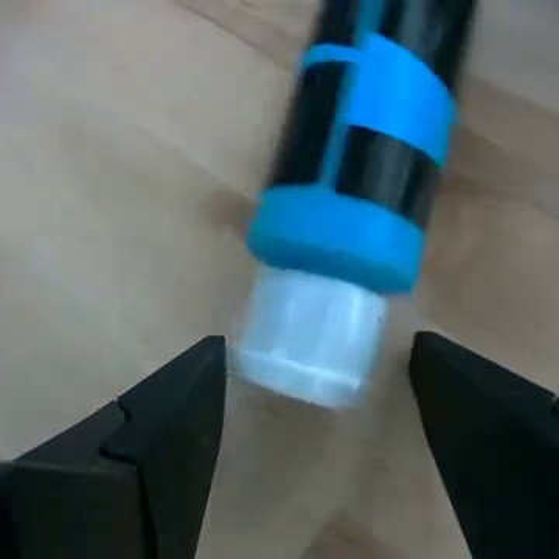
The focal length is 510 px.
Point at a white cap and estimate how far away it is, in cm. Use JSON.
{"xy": [314, 317], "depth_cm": 8.8}
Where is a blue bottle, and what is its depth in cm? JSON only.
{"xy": [336, 235], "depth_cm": 8.6}
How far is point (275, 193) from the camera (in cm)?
9.3
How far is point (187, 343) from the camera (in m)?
0.120
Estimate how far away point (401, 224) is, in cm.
8.7
